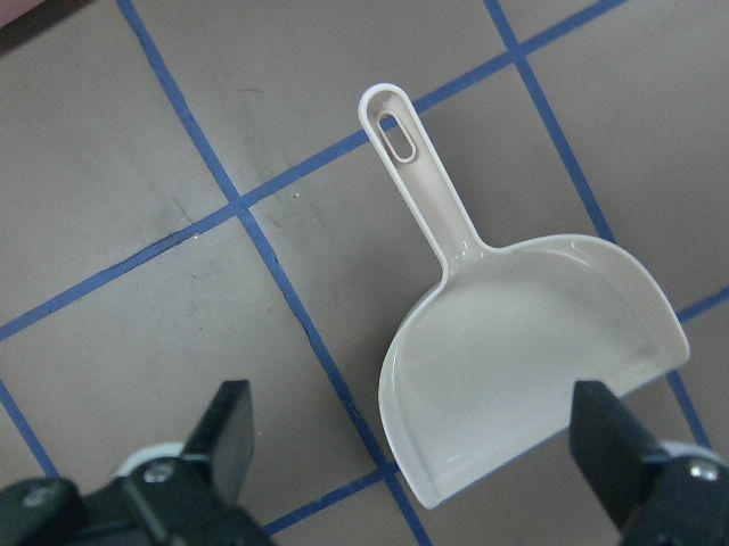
How far is the spot at <641, 270> from me, looking through this camera? Reply in plain English.
It's 0.378 m away.
Is the spot at <55, 131> nearer the camera than the spot at <617, 471>, or is it the reverse? Reply in plain English.
The spot at <617, 471> is nearer.
Which is closer to where the photo was taken from, the spot at <611, 393> or the spot at <540, 108>? Reply in plain English.
The spot at <611, 393>.
How far away does the spot at <466, 513> sit from the point where this was shot? Reply in plain English.
About 0.390 m from the camera.
What's the z-distance of the spot at <177, 274> from the camera? Reply in plain English.
It's roughly 0.392 m from the lens.
